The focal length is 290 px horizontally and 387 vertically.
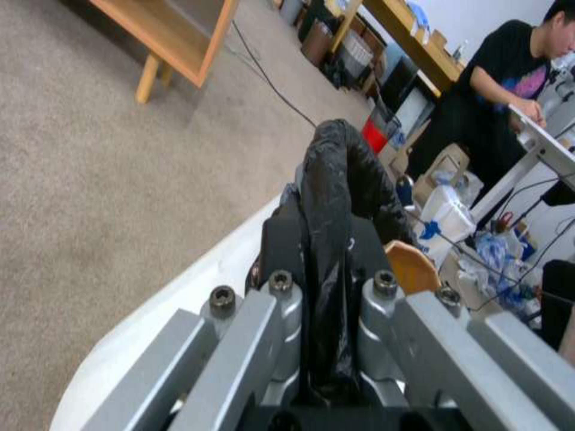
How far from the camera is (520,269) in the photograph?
217.5 cm

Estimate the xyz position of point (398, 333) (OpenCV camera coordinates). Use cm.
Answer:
(2.9, 2.4, 7.8)

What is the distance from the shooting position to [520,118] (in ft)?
5.317

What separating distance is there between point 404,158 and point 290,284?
2385 mm

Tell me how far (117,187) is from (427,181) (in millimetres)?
1942

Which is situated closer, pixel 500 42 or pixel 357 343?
pixel 357 343

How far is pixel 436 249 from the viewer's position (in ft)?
5.447

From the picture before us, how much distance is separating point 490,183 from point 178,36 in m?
2.099

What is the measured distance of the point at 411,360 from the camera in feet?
0.243

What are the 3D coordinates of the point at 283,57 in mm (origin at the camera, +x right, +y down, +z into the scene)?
(-41, -887, 2211)

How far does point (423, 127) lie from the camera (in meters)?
2.187

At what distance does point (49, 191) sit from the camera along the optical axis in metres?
0.566

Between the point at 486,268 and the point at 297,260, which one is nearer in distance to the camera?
the point at 297,260

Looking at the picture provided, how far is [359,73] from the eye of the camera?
9.695ft

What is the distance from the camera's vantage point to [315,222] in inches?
4.14

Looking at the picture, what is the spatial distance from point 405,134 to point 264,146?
2.259m

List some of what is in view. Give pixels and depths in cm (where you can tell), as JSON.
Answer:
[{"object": "white table", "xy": [179, 305]}, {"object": "black bag", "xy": [335, 180], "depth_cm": 11.3}]

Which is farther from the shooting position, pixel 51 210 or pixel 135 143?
pixel 135 143
